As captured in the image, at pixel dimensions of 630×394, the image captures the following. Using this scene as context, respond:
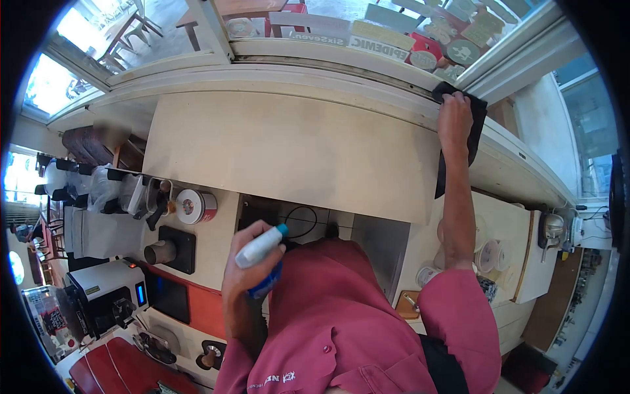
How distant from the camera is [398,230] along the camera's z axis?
0.668 metres

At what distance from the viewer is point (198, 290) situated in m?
0.539

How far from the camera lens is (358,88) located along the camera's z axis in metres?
0.415

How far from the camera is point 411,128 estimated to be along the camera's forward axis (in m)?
0.437

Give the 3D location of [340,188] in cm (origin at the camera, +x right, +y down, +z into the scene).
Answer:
(5.5, -2.8, 44.4)

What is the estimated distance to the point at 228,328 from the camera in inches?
11.83

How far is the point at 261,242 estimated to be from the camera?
0.291 meters

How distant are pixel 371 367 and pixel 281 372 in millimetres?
117

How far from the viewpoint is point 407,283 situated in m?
0.605

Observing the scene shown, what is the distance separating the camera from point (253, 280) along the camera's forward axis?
27.7 cm

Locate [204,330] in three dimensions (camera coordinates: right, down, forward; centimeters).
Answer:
(-40.3, 47.2, 54.6)

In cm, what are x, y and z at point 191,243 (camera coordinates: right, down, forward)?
(-37.4, 12.8, 52.0)

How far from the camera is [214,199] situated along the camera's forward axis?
0.536 meters
